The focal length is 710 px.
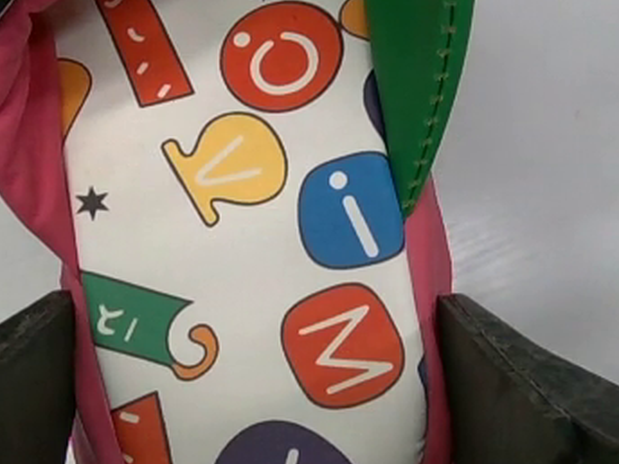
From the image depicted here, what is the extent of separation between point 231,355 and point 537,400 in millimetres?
60

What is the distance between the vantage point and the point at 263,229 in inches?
5.31

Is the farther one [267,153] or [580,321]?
[580,321]

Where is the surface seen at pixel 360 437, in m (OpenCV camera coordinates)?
(0.009, 0.038, 0.130)

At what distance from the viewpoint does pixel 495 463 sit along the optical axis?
0.11 metres

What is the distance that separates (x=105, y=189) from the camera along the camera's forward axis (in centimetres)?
13.8

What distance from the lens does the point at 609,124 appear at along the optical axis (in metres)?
0.41

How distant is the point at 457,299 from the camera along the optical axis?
5.42 inches

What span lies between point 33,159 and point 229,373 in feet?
0.18

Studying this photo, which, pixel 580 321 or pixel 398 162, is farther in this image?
pixel 580 321

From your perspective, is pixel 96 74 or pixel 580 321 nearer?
pixel 96 74

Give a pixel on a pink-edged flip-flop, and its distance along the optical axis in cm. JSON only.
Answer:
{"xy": [285, 150], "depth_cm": 13.7}

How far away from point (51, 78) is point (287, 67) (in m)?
0.05

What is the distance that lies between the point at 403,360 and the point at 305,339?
0.02m

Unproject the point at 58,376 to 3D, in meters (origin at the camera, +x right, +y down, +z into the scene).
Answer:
(-0.045, 0.026, 0.125)

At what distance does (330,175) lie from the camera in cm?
13.6

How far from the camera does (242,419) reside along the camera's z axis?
131 mm

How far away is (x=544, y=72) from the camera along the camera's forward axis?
1.384 ft
